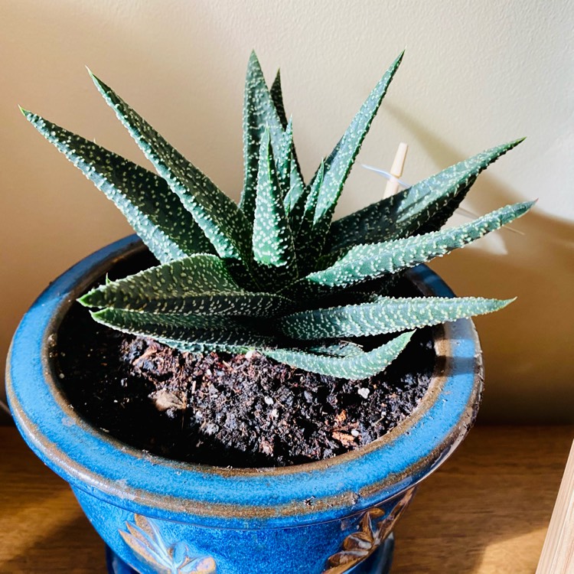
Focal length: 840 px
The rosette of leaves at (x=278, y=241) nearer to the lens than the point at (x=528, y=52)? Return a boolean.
true
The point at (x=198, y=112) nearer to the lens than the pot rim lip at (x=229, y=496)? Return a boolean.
false
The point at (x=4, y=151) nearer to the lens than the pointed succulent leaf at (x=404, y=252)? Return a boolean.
false
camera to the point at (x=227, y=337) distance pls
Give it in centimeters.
28.2 cm.
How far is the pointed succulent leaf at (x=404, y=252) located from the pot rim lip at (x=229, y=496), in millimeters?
About 90 mm apart.
